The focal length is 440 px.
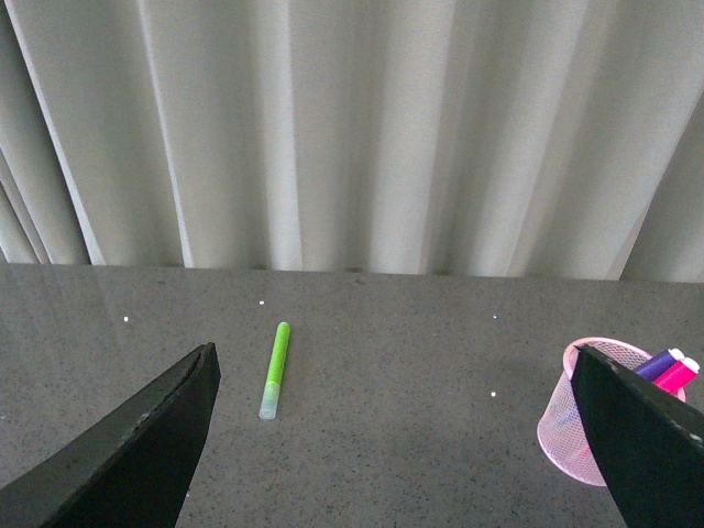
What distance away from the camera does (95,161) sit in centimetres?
56.5

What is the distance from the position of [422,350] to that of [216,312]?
10.47 inches

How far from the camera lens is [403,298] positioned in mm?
614

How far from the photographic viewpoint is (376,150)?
58.0 centimetres

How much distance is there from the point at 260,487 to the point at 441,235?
0.431 metres

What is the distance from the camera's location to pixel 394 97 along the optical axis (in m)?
0.533

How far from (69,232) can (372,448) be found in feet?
1.755

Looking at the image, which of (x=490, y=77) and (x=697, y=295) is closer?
(x=490, y=77)

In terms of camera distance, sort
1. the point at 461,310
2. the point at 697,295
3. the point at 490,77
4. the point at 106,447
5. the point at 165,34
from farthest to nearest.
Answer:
the point at 697,295
the point at 461,310
the point at 490,77
the point at 165,34
the point at 106,447

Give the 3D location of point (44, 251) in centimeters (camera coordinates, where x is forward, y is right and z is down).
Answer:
(64.9, -45.8, -2.8)

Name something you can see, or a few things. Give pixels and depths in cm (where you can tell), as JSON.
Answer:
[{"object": "pink cup", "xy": [567, 424]}, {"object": "purple pen", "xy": [660, 364], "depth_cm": 33.2}]

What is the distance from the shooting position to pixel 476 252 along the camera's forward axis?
2.195 feet

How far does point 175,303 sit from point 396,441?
13.49 inches

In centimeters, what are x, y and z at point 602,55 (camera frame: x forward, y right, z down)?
(51.6, 29.7, -25.4)

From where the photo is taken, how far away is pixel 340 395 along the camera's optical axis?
45.9 centimetres

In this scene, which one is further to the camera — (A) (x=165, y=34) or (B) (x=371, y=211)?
(B) (x=371, y=211)

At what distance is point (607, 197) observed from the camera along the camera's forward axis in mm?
605

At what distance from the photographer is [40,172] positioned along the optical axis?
573 mm
